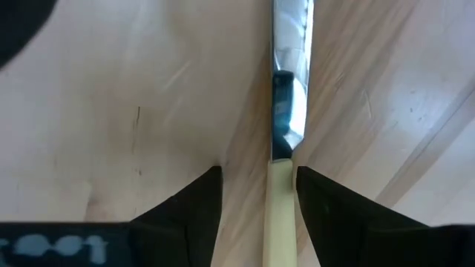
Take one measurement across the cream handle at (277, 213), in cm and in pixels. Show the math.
Real size ≈ 1.3 cm
Edge pixels: (266, 213), (294, 213)
Size in pixels = 294 - 266 = 28 px
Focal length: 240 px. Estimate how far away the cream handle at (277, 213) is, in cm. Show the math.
Depth = focal length × real size / size in pixels = 240 × 1.3 / 28 = 11.1 cm
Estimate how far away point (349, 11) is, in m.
0.084
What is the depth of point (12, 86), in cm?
7.9
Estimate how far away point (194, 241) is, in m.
0.062
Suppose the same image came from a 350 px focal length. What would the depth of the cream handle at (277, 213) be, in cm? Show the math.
Depth = focal length × real size / size in pixels = 350 × 1.3 / 28 = 16.2 cm
